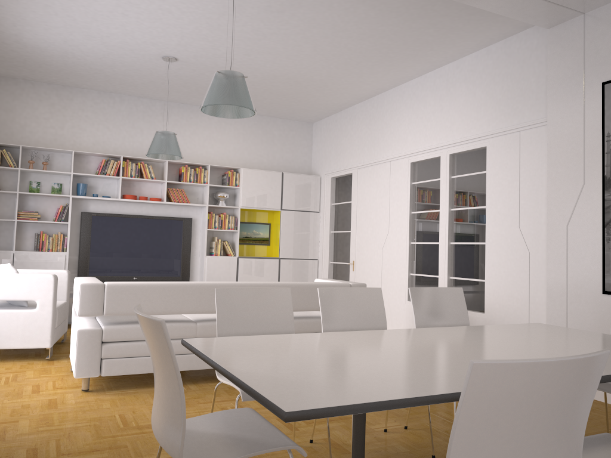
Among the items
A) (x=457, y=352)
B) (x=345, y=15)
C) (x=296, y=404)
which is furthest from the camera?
(x=345, y=15)

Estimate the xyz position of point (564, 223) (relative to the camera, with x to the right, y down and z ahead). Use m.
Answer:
(2.32, 0.05, 4.74)

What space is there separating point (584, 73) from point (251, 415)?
13.8ft

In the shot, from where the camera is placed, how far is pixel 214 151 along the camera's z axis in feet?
29.3

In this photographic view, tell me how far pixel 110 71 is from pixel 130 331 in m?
4.34

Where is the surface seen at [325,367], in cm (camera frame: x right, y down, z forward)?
(8, 56, 199)

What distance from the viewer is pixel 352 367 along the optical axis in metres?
2.00

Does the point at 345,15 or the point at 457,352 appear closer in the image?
the point at 457,352

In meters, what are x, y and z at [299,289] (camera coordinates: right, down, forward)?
(-0.06, 0.66, 4.89)

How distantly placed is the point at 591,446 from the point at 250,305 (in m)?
1.82

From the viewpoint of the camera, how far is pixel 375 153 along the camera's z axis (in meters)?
7.85

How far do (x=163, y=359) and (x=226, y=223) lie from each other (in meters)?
6.97

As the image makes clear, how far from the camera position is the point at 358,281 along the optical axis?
318 inches

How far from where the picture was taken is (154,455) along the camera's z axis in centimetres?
292

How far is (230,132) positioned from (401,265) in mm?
3852

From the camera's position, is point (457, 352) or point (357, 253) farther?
point (357, 253)

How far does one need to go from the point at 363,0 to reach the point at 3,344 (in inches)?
185

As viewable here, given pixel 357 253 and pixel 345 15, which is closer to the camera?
pixel 345 15

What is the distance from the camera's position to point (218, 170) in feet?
29.1

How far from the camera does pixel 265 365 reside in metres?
1.98

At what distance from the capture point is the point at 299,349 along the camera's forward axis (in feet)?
7.62

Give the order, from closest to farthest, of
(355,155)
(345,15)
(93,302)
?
(93,302) → (345,15) → (355,155)

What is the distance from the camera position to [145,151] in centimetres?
843
